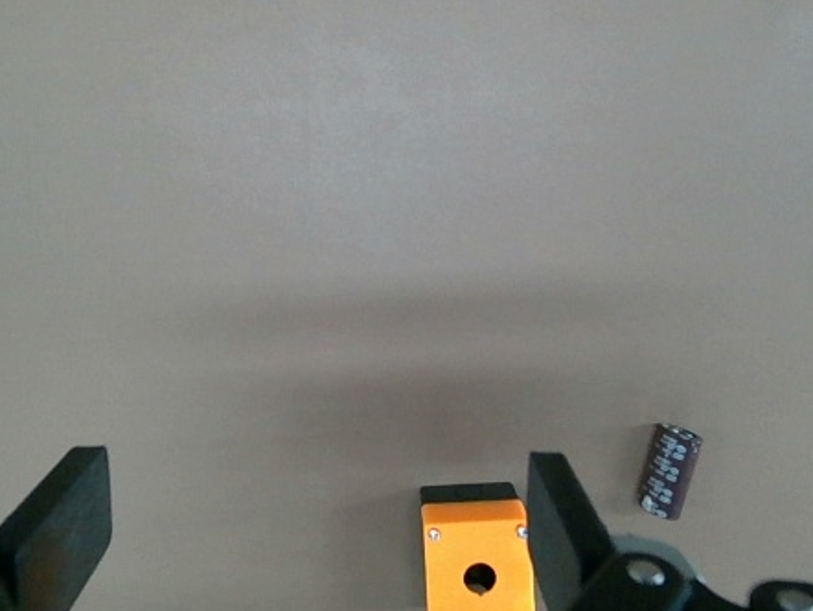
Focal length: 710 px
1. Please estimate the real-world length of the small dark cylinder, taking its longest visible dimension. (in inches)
2.5
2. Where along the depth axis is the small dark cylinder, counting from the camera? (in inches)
19.9
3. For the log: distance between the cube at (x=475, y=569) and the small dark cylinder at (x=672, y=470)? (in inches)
6.2
